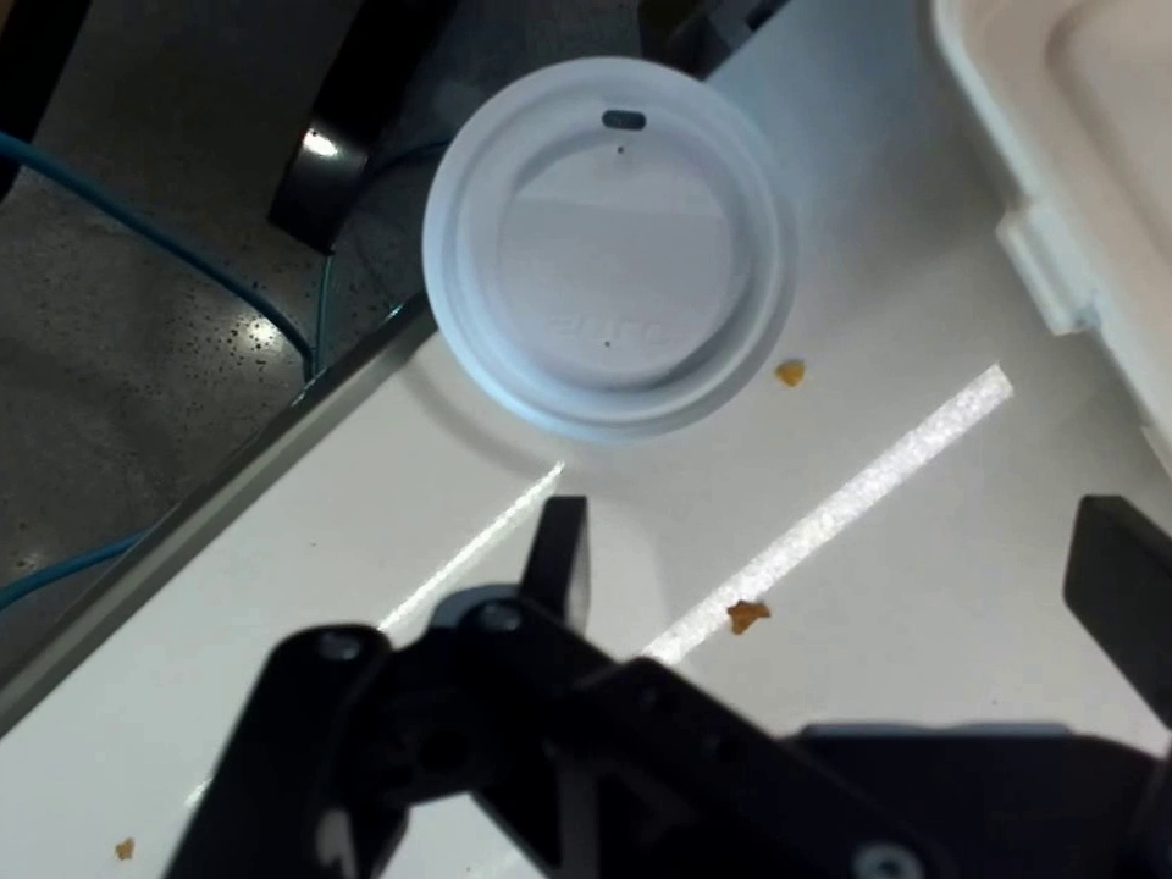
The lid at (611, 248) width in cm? 9.1 centimetres.
